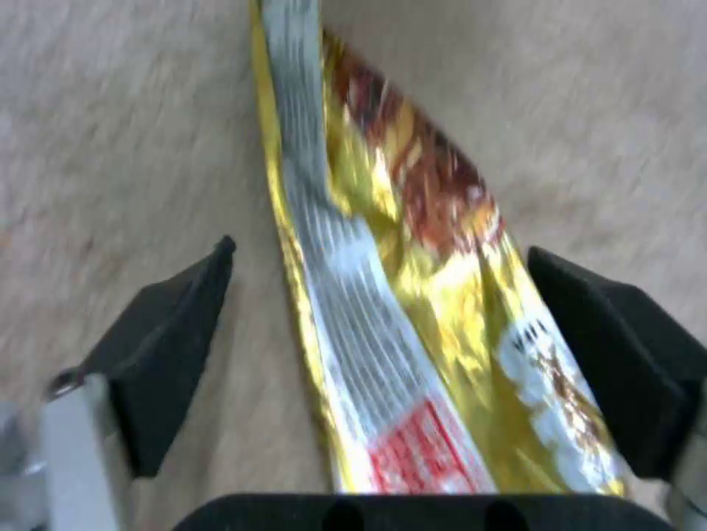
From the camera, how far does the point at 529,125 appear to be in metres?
0.175

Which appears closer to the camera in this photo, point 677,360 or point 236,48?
point 677,360

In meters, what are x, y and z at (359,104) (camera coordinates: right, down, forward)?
(0.002, -0.047, 0.136)

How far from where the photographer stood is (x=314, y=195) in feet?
0.457

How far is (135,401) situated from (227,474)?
0.201 ft

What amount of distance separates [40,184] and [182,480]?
112mm

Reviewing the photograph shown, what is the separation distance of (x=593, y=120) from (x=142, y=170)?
0.706 feet

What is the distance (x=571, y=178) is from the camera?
16.7cm

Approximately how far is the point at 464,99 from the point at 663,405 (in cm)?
13.5

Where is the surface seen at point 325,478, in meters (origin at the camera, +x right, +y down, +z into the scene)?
(-0.010, 0.054, 0.124)

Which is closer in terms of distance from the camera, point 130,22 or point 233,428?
point 233,428

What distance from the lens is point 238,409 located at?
12.9cm

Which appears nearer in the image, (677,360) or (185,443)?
(677,360)

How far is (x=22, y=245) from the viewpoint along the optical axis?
0.140 metres

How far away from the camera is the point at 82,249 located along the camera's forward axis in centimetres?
14.2

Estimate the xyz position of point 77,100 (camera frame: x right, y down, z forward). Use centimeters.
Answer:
(-12.6, -5.8, 16.3)

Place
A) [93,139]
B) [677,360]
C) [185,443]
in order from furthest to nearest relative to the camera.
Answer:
[93,139] > [185,443] > [677,360]

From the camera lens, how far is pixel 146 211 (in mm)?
149

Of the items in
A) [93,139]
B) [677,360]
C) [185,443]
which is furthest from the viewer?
[93,139]

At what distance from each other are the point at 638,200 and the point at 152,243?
21.6 centimetres

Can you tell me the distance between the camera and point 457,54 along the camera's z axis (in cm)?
18.7

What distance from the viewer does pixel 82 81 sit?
166mm

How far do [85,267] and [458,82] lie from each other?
17.8 cm
